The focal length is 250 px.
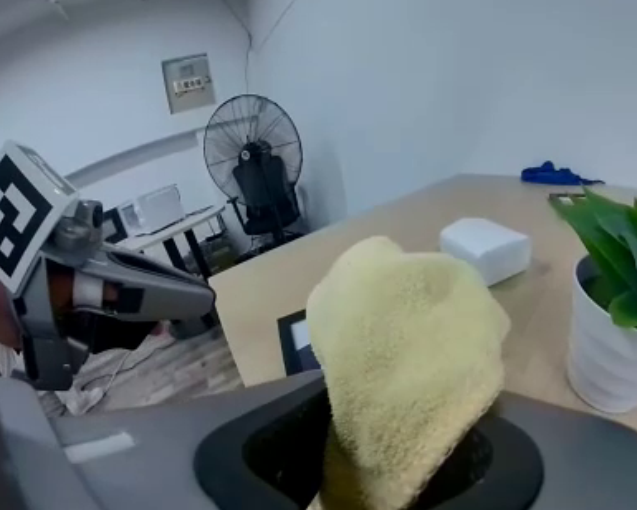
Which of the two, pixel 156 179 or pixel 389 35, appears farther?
pixel 156 179

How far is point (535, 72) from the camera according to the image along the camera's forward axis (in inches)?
19.76

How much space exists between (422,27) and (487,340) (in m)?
1.27

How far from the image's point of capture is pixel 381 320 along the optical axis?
79mm

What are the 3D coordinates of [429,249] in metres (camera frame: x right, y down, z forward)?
(0.192, -0.010, 0.405)

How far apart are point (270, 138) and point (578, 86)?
1844mm

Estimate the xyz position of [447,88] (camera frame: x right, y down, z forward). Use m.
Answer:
(0.499, -0.695, 0.818)

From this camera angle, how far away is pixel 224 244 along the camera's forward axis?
2.63 meters

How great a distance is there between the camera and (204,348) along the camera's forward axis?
1633 millimetres

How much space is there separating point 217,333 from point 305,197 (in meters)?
1.48

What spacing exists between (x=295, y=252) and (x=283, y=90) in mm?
2127

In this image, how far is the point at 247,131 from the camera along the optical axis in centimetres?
177.3

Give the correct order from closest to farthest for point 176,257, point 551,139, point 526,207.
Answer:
point 526,207, point 551,139, point 176,257

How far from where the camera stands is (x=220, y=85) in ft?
7.84

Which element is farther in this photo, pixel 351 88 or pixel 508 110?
pixel 351 88

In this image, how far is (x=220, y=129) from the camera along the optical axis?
5.586 feet

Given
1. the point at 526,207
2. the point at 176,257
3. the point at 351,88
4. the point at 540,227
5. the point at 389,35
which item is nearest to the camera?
the point at 540,227

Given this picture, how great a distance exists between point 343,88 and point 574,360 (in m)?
1.69

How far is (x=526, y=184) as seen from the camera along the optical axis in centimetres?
59.8

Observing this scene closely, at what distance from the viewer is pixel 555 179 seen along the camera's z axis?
1.775 ft

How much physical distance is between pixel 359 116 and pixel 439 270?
1530 millimetres

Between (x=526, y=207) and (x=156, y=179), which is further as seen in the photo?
(x=156, y=179)

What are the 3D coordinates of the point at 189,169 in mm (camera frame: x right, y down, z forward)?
(-1395, -884, 2547)
